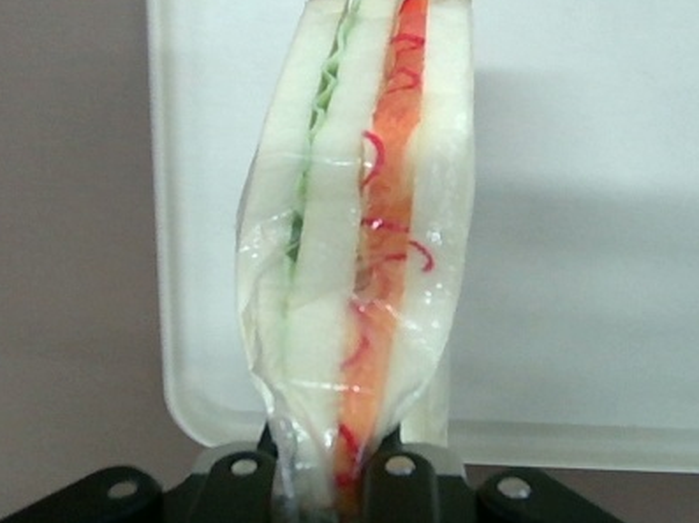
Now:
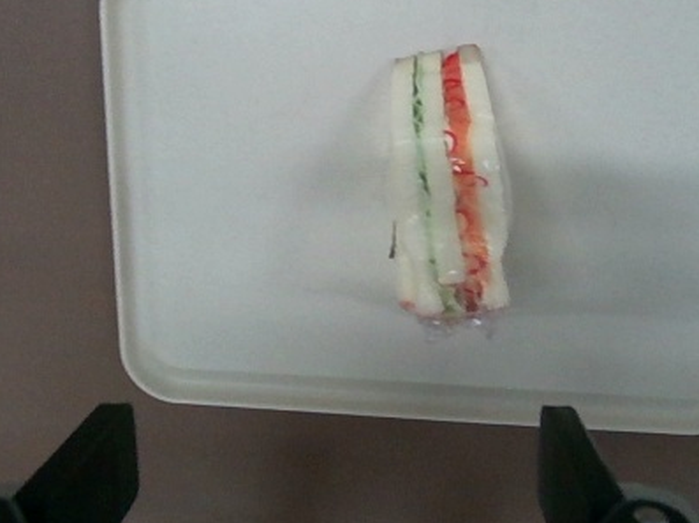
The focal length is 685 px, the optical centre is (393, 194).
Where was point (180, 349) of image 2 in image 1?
[235, 386]
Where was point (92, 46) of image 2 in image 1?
[137, 24]
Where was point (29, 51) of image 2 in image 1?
[61, 31]
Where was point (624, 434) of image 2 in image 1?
out of view
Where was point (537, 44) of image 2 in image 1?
[670, 16]
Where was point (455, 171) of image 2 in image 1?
moved
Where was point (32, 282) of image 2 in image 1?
[59, 308]
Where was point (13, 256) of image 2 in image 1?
[37, 277]
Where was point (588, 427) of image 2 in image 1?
out of view
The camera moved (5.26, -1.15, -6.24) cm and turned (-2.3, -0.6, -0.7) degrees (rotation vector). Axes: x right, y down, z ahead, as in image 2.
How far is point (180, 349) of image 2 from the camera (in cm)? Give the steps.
In image 1: (235, 386)
Lens distortion: small
Corrected for the turn = (235, 386) rotated by (2.3, 0.6, 0.7) degrees = (242, 354)
Parallax in x = 242 - 180 = 62 px
Pixels from centre = 242 - 393 = -151 px
Depth = (focal length × move right - pixels from centre × move ahead) / parallax = (685 × 5.26 - (-151) × (-6.24)) / 62 = (3603.1 - 942.24) / 62 = 2660.86 / 62 = 42.9 cm
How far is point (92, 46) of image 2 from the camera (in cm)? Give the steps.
In image 1: (137, 24)
Lens distortion: small
Corrected for the turn = (137, 24) rotated by (2.3, 0.6, 0.7) degrees = (145, -8)
Parallax in y = -8 - 46 = -54 px
Pixels from centre = -8 - 194 = -202 px
Depth = (focal length × move down - pixels from centre × move ahead) / parallax = (685 × (-1.15) - (-202) × (-6.24)) / (-54) = (-787.75 - 1260.48) / (-54) = -2048.23 / (-54) = 37.9 cm
